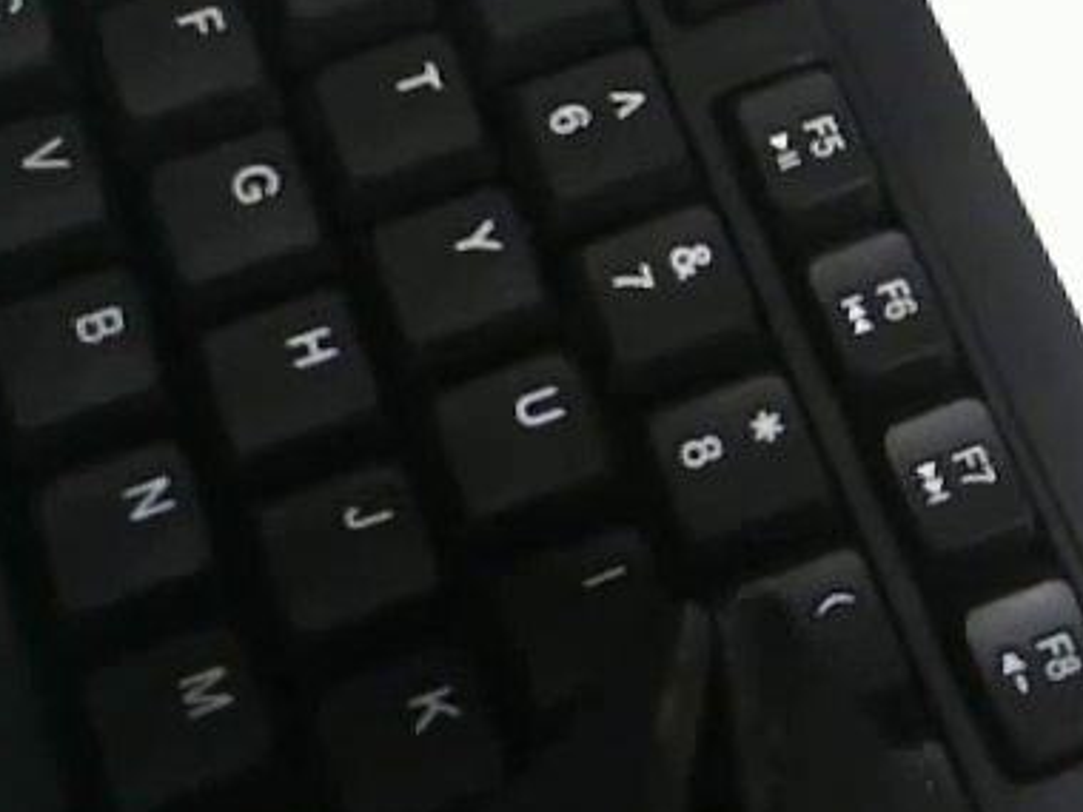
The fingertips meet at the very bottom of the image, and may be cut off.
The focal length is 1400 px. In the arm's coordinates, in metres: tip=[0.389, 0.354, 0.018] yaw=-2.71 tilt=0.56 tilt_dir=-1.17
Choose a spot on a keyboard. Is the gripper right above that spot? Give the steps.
Keyboard: pixel (414, 226)
Spot straight below the gripper: (708, 769)
Error right in the picture ≈ -0.030 m
Error up in the picture ≈ 0.052 m
Picture right, in the arm's axes = (cos(yaw), sin(yaw)) = (cos(-2.71), sin(-2.71)) = (-0.908, -0.418)
Picture up, in the arm's axes = (-sin(yaw), cos(yaw)) = (0.418, -0.908)
Move = error right × picture right + error up × picture up = -0.030 × (-0.908, -0.418) + 0.052 × (0.418, -0.908) = (0.049, -0.035) m
Goal = tip + move = (0.389, 0.354) + (0.049, -0.035) = (0.438, 0.319) m
Length of the move = √(0.049² + (-0.035)²) = 0.060 m
Lined up (within 0.02 m)? 0.060 ≥ 0.02, so no
